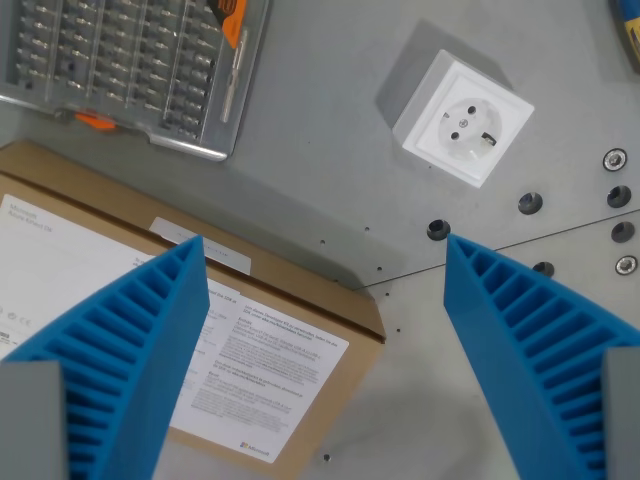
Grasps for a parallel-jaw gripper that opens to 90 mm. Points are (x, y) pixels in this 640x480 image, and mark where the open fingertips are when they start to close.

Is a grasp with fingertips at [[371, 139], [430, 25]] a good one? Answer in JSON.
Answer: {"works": false, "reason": "slips"}

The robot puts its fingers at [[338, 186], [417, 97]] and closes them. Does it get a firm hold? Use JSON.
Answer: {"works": false, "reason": "finger_hits_object"}

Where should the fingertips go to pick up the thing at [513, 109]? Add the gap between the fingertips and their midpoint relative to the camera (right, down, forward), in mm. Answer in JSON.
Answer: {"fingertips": [[403, 160], [506, 66]], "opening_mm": 89, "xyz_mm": [88, -89, 410]}

